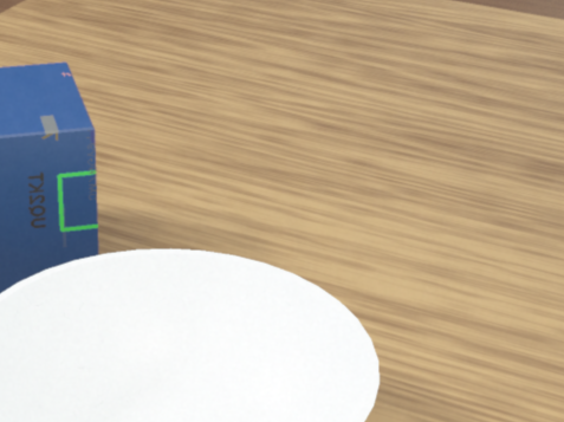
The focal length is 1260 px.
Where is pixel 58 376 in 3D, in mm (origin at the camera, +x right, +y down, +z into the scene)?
(-79, 59, 443)

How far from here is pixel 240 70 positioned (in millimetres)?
731

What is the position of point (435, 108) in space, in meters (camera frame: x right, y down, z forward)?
(0.083, -0.056, 0.695)

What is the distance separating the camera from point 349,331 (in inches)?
16.91

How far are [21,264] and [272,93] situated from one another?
0.237m

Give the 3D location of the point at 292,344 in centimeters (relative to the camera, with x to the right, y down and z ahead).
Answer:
(0.4, 4.8, 45.0)

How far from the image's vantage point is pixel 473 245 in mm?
566

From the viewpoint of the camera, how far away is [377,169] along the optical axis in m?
0.627

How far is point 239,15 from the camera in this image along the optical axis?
0.809 meters

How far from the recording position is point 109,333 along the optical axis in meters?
0.459

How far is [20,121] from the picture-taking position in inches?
19.29

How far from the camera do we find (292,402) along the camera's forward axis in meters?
0.439

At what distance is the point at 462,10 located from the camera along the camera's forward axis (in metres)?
0.834
